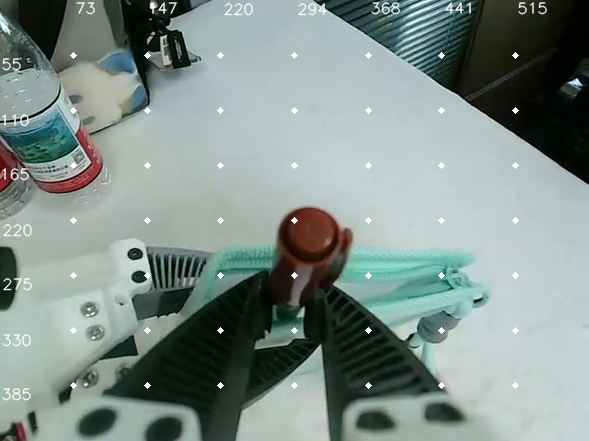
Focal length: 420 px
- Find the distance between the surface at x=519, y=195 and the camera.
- about 448 mm
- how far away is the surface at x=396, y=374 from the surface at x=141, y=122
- about 444 mm
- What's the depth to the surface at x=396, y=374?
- about 91 mm
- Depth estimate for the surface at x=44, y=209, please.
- about 398 mm
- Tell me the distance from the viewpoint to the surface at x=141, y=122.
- about 468 mm
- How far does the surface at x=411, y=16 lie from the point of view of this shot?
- about 891 mm
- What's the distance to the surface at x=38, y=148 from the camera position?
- about 331 mm
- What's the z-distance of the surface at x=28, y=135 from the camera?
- about 320 mm
